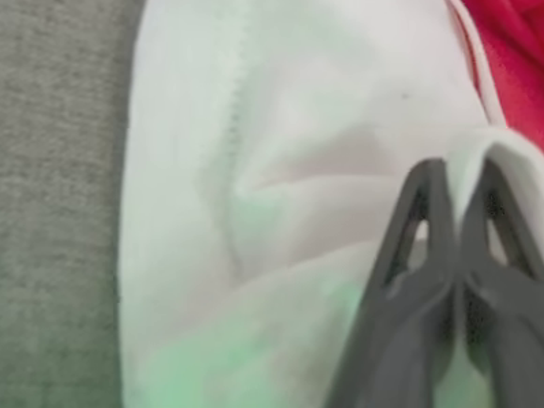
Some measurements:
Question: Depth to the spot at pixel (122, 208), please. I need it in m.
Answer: 0.124 metres.

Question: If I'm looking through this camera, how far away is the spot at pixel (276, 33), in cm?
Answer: 12.1 centimetres.

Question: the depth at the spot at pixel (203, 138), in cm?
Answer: 12.0 centimetres.

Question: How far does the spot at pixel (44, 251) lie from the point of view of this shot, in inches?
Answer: 4.7 inches.

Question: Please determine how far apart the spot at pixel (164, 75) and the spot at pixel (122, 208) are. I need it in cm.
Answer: 2.3 centimetres.

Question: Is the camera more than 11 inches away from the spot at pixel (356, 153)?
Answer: No.

